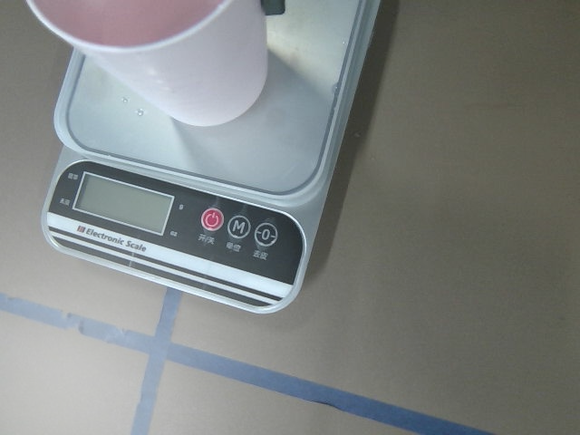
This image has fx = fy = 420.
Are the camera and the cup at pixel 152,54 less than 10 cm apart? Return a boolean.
False
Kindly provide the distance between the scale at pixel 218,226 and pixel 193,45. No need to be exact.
10 cm.
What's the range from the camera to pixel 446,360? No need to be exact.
21 cm.
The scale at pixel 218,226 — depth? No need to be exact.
22 cm.
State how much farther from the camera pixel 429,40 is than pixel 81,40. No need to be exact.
7 cm.
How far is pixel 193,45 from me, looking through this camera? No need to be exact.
14 cm.
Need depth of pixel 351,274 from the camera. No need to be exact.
22 cm.
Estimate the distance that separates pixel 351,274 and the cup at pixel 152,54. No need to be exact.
14 cm.
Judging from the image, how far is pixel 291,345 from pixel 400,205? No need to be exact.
9 cm.
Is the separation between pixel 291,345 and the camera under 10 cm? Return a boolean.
False
